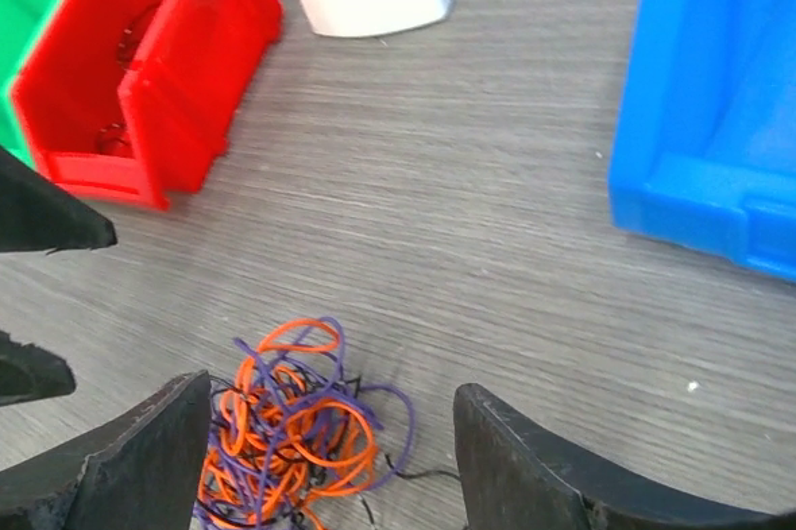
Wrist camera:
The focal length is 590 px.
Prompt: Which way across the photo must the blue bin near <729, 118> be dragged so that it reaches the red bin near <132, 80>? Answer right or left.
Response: Left.

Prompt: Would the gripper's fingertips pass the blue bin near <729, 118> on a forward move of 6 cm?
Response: No.

